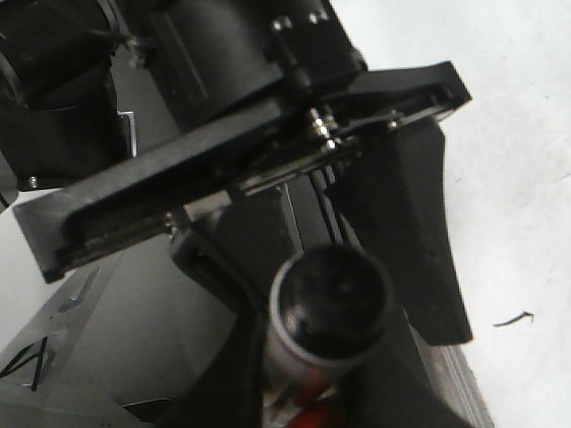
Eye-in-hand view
### What depth would a depth sensor at the camera report for pixel column 54, row 134? Roughly is fine.
0.39 meters

### Are the camera and the tiny black tick seen at column 513, row 320 separated by more than 0.13 meters? Yes or no?
yes

### ok so pixel column 490, row 163 and pixel column 83, row 96, which one is further away from the camera in this shot
pixel column 83, row 96

### Is pixel column 218, row 191 or pixel column 6, row 121 the nearer one?
pixel column 218, row 191

### What's the camera depth reading for pixel column 53, row 167? Roughly is fine.
0.42 meters

### 0.2 meters: is pixel column 58, row 120 farther than that from the camera? Yes or no?
yes

### Between pixel column 490, row 163 and the tiny black tick seen at column 513, row 320, how far is it? Roughly is fine.
0.09 meters

